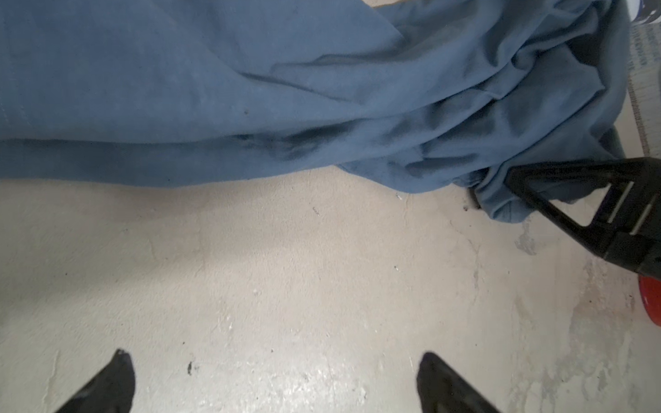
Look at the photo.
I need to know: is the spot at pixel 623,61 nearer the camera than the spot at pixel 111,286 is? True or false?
False
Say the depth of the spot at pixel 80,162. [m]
That's 0.137 m.
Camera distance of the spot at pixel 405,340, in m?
Estimated at 0.250 m.
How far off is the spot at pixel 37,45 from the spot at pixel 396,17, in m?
roughly 0.253 m
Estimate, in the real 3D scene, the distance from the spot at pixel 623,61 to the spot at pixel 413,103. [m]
It's about 0.161 m.
